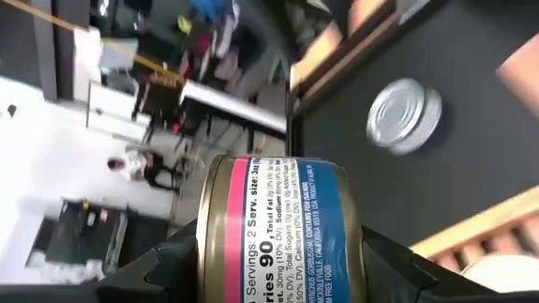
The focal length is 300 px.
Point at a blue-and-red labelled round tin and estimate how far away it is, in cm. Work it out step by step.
Pixel: (282, 278)
Edge pixels: (199, 247), (360, 247)
Span in the image = 360 - 199 = 161 px
True span: about 4.2 cm
Depth = focal length * true span / span in the image = 300 * 4.2 / 161 = 7.8 cm
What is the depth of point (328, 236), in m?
0.08
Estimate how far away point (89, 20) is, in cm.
319.1
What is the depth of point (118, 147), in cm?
446.8
